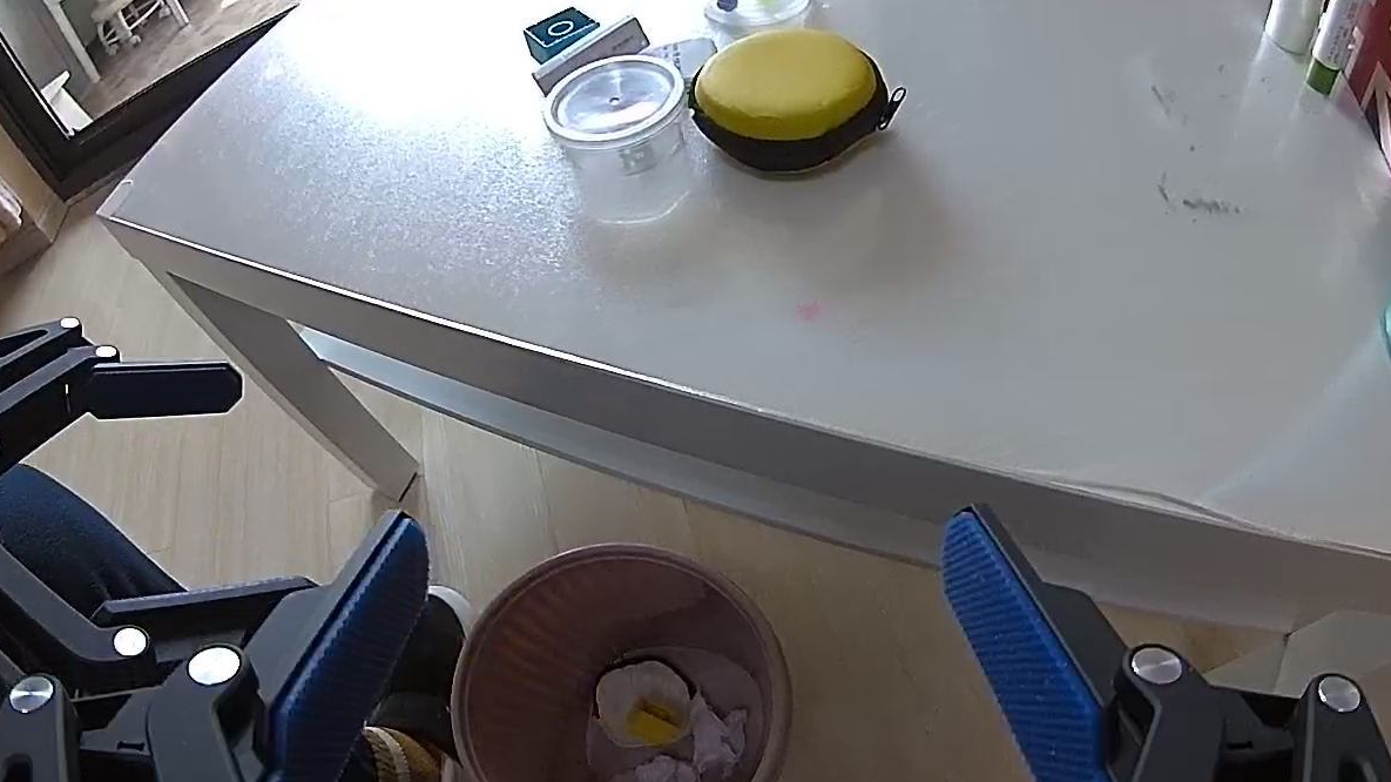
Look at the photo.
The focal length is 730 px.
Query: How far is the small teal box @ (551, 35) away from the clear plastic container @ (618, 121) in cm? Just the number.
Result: 9.3
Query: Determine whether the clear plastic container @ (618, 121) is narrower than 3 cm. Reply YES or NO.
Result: NO
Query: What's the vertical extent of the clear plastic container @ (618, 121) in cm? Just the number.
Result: 2.3
